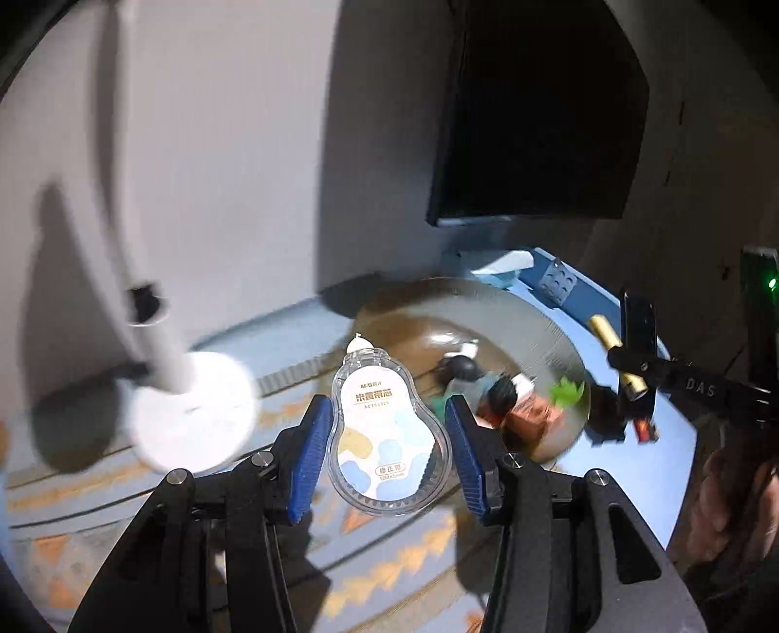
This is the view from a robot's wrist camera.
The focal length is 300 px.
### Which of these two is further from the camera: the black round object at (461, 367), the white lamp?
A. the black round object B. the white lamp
A. the black round object

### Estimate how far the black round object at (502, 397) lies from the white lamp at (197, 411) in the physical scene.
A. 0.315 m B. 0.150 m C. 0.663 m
A. 0.315 m

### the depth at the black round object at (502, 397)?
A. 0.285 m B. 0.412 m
A. 0.285 m

